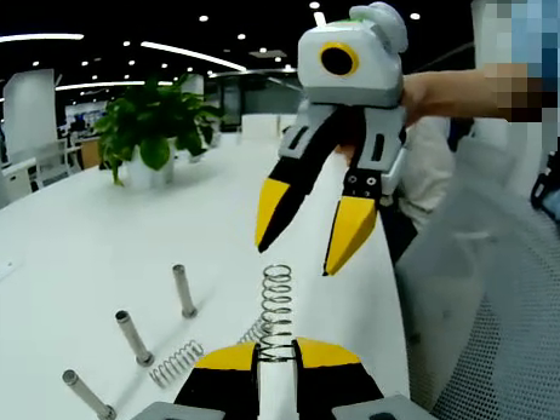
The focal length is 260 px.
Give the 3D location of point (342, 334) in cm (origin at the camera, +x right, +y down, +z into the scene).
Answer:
(6.1, 11.9, 22.1)

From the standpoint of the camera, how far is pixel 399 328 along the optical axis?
0.726ft

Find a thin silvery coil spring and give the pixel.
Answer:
[278,297]

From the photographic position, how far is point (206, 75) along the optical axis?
544.0 centimetres

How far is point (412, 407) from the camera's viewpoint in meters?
0.047

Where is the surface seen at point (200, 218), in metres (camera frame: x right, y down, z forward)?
(-0.147, 0.015, 0.463)

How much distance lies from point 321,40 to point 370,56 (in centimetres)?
3.4

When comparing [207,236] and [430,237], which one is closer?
[430,237]

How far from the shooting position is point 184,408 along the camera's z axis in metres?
0.051

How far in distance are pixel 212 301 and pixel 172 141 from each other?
18.85 inches

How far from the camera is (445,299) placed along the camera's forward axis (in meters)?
0.218

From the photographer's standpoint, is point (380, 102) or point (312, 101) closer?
point (380, 102)

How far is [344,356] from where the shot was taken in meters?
0.084

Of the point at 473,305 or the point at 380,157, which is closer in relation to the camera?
the point at 380,157

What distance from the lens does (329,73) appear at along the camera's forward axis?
0.168m

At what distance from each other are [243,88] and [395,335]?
5967 millimetres

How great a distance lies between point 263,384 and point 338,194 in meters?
0.486

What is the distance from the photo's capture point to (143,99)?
516 millimetres
